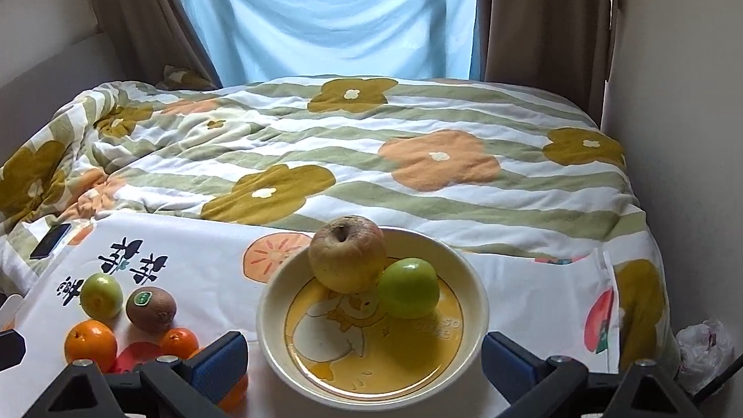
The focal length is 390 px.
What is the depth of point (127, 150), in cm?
107.8
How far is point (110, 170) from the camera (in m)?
1.057
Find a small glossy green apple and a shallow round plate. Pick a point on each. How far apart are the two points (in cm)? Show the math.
Small glossy green apple: pixel (408, 287), depth ≈ 31.8 cm
Shallow round plate: pixel (476, 288), depth ≈ 33.1 cm
Offset across the image ≈ 6.3 cm
Depth offset = 33.1 - 31.8 = 1.3 cm
Distance = √(offset across the image² + depth offset²) = √(6.3² + 1.3²) = 6.4 cm
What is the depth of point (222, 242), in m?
0.461
